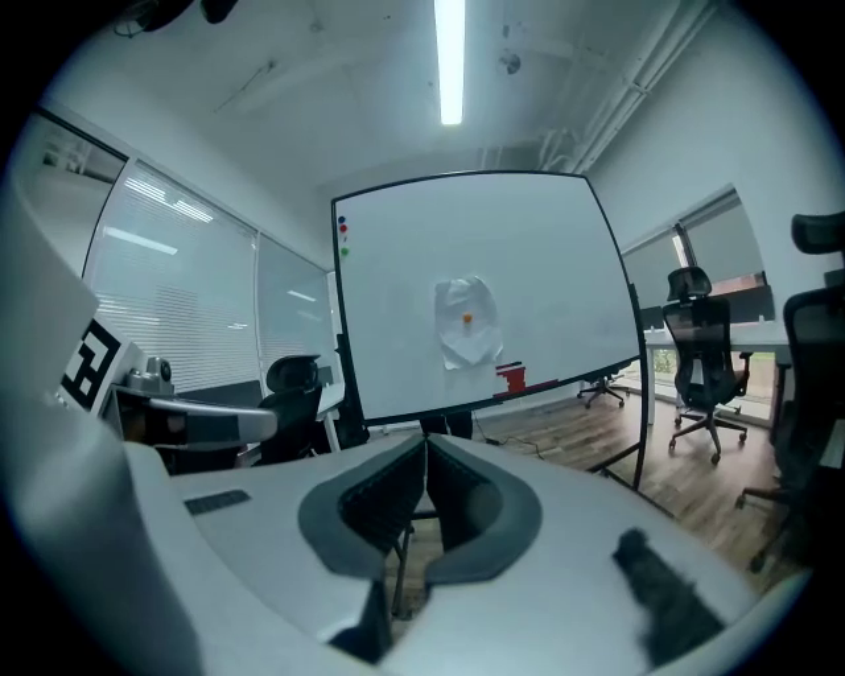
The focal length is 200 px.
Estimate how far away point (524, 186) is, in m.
0.665
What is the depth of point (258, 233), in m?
1.480
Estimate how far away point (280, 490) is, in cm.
4.3
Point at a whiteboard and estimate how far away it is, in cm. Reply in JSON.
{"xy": [535, 235], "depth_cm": 65.6}
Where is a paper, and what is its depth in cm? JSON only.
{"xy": [465, 306], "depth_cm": 65.3}
